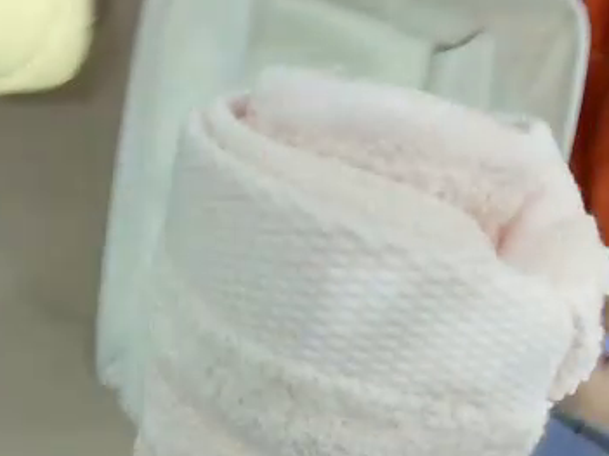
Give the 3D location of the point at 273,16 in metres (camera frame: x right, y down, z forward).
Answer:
(-0.018, -0.126, 0.361)

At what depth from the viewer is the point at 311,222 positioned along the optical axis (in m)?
0.068

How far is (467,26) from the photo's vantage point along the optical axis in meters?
0.385

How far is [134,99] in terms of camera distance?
0.326 meters

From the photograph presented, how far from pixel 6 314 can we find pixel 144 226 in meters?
0.106

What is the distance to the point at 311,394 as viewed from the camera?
7.1 cm

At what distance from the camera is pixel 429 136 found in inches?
3.11

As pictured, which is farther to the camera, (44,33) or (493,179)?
(44,33)

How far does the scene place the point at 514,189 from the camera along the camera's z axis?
8.2cm

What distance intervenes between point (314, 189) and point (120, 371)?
303mm

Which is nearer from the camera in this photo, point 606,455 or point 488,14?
point 488,14

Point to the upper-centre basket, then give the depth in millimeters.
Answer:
(143, 205), 305 millimeters

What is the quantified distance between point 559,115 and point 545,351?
0.319m

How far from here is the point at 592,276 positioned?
7.9cm

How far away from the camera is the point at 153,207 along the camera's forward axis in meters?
0.291

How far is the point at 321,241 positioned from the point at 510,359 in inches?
1.08

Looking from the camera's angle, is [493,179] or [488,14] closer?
[493,179]

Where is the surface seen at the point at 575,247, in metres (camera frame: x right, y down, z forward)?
(0.037, 0.002, 0.080)
